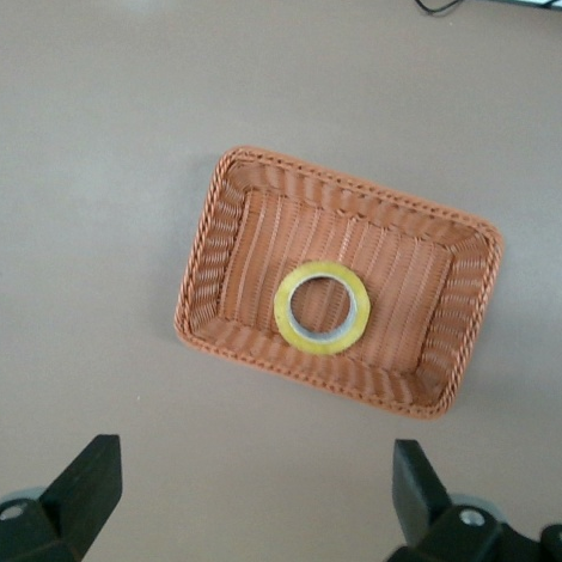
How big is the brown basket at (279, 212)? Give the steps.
Physical size ≈ 34.6 cm
Edges: (196, 237), (478, 328)
Apparent size = sqrt((478 - 196)^2 + (328 - 237)^2) = 296 px
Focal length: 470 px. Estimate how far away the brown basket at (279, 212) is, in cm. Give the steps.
Depth = focal length * physical size / apparent size = 470 * 34.6 / 296 = 54.9 cm
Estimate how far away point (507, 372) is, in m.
0.60
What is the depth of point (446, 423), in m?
0.61
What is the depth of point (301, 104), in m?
0.59
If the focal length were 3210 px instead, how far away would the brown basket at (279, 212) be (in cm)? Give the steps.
Depth = focal length * physical size / apparent size = 3210 * 34.6 / 296 = 375.2 cm
